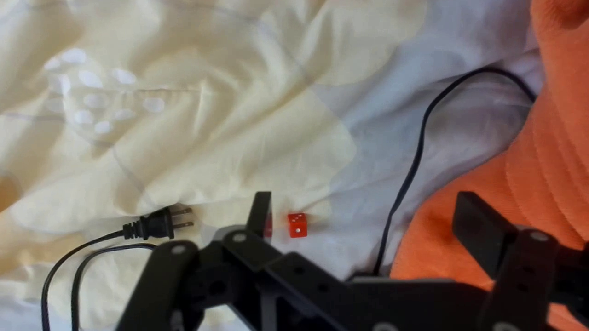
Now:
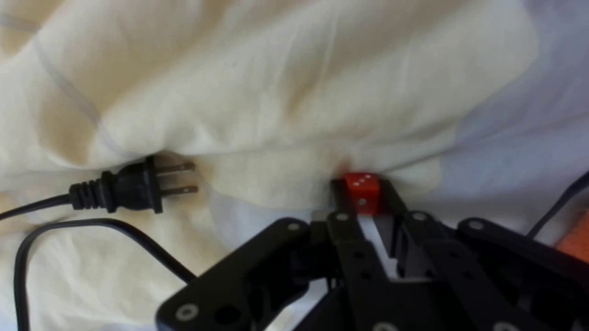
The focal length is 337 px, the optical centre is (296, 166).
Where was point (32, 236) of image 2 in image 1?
[88, 258]
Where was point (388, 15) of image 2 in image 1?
[289, 136]
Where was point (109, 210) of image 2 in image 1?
[144, 238]
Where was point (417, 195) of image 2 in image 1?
[319, 220]
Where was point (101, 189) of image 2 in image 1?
[141, 226]
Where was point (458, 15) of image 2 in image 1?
[321, 136]
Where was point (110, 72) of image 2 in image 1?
[151, 166]
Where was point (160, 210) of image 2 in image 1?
[172, 237]
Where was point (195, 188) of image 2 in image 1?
[191, 223]
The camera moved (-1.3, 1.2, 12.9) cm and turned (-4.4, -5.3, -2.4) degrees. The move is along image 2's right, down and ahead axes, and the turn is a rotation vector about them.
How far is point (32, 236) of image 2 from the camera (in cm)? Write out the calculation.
In image 1: (88, 258)
Lens distortion: small
Without the rotation = (88, 258) rotated by (4.4, 5.3, 2.4) degrees = (129, 219)
Disparity in x = 129 - 32 = 97 px
Pixels from centre = 129 - 296 = -167 px
Depth = (focal length * move right - pixels from centre * move ahead) / disparity = (337 * (-1.3) - (-167) * 12.9) / 97 = (-438.1 - (-2154.3)) / 97 = 1716.2 / 97 = 17.7 cm
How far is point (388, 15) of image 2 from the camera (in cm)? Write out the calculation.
In image 1: (289, 136)
Lens distortion: small
Without the rotation = (289, 136) rotated by (4.4, 5.3, 2.4) degrees = (322, 110)
Disparity in y = 110 - 15 = 95 px
Pixels from centre = 110 - 166 = -56 px
Depth = (focal length * move down - pixels from centre * move ahead) / disparity = (337 * 1.2 - (-56) * 12.9) / 95 = (404.4 - (-722.4)) / 95 = 1126.8 / 95 = 11.9 cm
